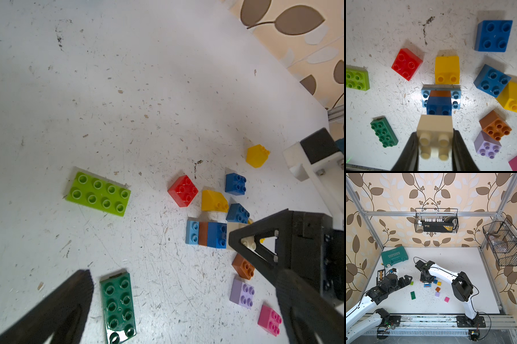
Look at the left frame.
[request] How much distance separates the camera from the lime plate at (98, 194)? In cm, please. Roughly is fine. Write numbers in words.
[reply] Twenty-two centimetres.
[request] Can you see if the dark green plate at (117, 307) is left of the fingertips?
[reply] Yes.
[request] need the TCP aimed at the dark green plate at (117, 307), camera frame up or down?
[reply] Down.
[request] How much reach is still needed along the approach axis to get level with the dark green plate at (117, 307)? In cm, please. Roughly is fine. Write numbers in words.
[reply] Six centimetres.
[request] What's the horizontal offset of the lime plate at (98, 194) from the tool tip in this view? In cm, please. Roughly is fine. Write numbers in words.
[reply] Left: ten centimetres.
